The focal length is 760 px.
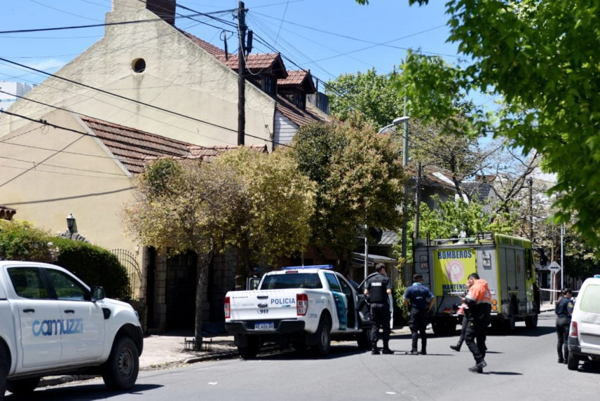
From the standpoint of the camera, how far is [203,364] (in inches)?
615

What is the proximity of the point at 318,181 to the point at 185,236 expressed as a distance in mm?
7748

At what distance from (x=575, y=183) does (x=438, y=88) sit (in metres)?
2.19

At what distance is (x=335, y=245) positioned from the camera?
79.7 ft

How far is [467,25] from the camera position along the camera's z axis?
8234mm

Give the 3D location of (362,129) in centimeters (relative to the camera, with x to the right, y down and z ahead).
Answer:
(207, -233, 2522)

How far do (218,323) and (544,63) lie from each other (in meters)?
16.5

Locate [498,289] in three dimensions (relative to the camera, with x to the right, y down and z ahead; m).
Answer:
(5.76, 2.58, 22.16)

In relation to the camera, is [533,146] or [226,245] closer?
[533,146]

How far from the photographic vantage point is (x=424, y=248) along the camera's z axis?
23516 mm

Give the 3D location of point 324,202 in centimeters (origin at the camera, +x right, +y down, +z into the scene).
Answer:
(75, 7, 2380)

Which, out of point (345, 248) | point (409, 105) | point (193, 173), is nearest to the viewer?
point (409, 105)

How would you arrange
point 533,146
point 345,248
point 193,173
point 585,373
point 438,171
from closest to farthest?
point 533,146
point 585,373
point 193,173
point 345,248
point 438,171

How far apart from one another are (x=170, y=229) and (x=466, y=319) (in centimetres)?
665

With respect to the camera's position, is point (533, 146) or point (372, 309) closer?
point (533, 146)

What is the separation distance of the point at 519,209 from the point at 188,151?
23.9 m

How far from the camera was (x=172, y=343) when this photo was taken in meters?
18.8

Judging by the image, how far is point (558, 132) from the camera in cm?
815

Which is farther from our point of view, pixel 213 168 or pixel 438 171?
pixel 438 171

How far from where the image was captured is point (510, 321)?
77.2 feet

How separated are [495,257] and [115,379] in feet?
46.1

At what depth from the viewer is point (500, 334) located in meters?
23.5

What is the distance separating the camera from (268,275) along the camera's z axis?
17281 millimetres
